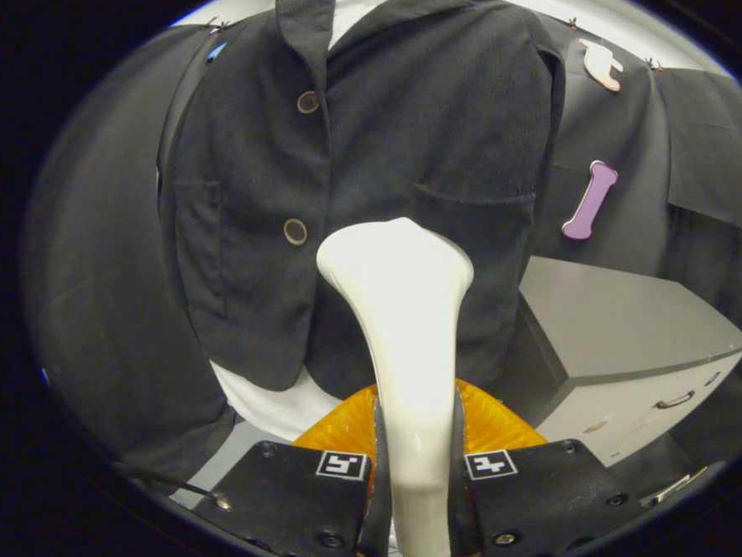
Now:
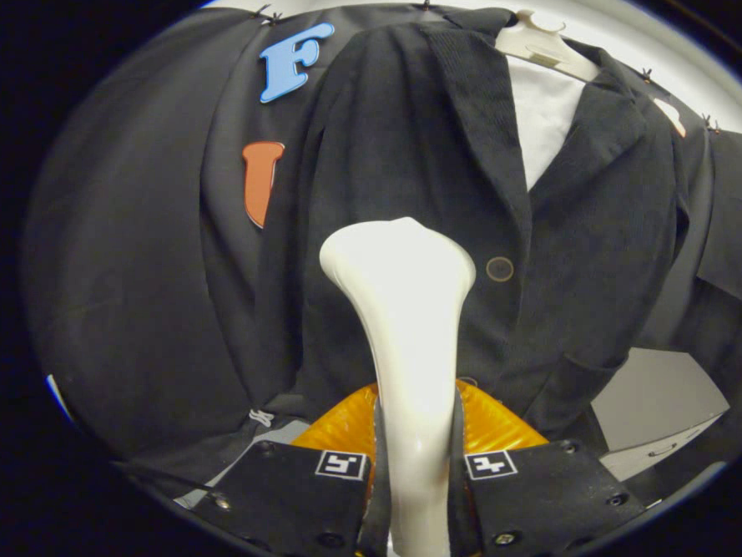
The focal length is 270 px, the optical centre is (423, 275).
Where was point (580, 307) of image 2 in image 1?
[409, 133]
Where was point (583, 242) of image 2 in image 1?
[393, 76]
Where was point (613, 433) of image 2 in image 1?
[563, 344]
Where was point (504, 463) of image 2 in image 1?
on the gripper
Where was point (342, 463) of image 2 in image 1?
on the gripper
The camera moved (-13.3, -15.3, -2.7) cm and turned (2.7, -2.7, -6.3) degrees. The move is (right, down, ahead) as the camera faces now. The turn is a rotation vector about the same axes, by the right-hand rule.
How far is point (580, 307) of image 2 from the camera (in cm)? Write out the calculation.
In image 1: (409, 133)
Lens distortion: too large to triangulate
Estimated depth ≈ 21.6 cm
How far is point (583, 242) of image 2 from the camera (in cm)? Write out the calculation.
In image 1: (393, 76)
Lens distortion: too large to triangulate
Estimated depth ≈ 19.8 cm
